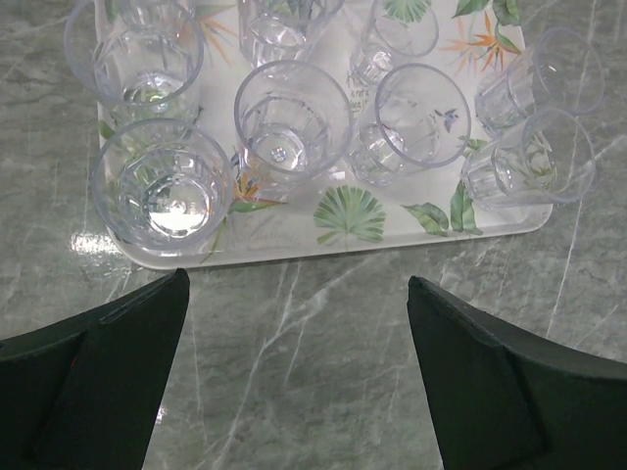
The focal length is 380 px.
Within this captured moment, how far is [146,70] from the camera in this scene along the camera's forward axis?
32.9cm

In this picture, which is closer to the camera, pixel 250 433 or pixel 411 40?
pixel 250 433

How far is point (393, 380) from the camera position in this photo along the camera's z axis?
35.9cm

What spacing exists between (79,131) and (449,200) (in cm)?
34.7

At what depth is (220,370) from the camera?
319mm

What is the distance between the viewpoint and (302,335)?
341 mm

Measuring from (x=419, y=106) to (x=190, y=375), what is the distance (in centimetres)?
34.0

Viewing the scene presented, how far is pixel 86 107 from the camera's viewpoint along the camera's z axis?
12.53 inches

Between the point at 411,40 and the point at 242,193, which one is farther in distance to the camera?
the point at 411,40

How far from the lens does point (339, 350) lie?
34.9 centimetres

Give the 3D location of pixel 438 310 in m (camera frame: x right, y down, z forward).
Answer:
(0.037, 0.022, 0.112)

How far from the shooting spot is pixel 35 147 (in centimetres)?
30.3

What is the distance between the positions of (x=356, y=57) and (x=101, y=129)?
0.815 ft

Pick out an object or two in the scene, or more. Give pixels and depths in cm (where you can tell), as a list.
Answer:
- glasses (291, 118)
- tray (294, 240): 34.6 cm

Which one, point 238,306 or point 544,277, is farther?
point 544,277

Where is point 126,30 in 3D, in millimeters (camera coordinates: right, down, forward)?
(-161, -180, 330)

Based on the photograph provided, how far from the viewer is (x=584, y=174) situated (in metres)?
0.46

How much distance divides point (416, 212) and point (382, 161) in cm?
6.2
